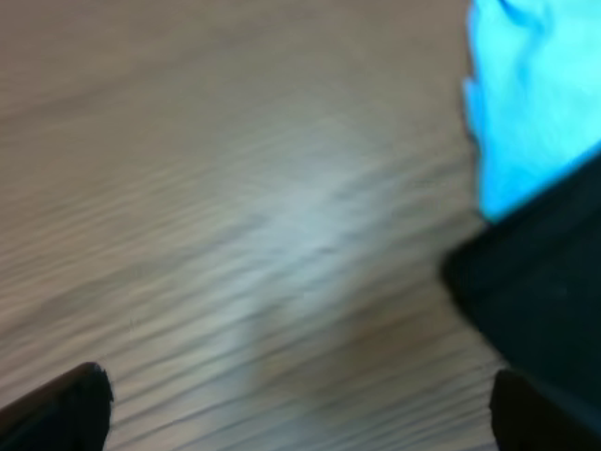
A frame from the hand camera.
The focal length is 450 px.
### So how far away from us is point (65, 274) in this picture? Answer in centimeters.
20.7

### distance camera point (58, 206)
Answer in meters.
0.210

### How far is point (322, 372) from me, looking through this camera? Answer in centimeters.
19.1

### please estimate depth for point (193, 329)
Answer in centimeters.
19.8

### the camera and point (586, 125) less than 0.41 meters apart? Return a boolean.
True

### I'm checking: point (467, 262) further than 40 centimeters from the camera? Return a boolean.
False

